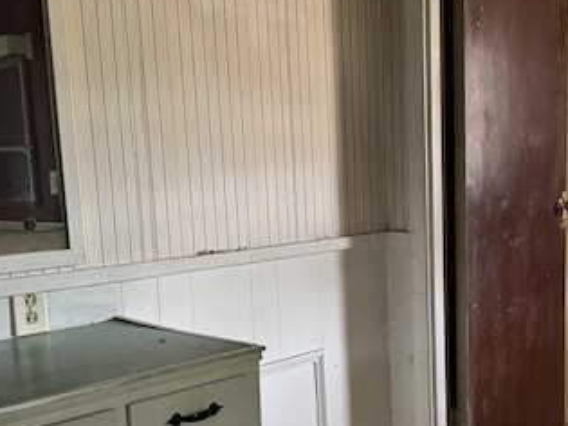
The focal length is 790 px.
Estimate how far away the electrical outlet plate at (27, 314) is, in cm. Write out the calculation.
Opposite edges: (28, 293), (28, 335)
True size ≈ 9.5 cm
Apparent size = 335 - 293 = 42 px
Depth = focal length × true size / apparent size = 790 × 9.5 / 42 = 178.7 cm
